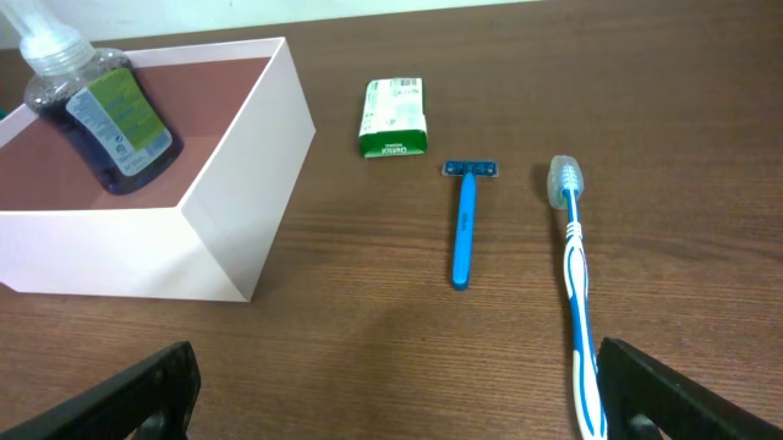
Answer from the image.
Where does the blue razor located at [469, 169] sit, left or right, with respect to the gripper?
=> right
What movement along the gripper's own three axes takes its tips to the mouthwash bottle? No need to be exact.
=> 23 cm left; 3 cm up; 24 cm forward
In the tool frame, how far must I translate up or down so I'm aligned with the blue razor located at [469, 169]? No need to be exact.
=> 2 cm down
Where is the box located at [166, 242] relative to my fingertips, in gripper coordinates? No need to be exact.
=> 12 cm left; 3 cm down; 12 cm forward
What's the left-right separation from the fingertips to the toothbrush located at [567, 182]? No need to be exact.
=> 12 cm right
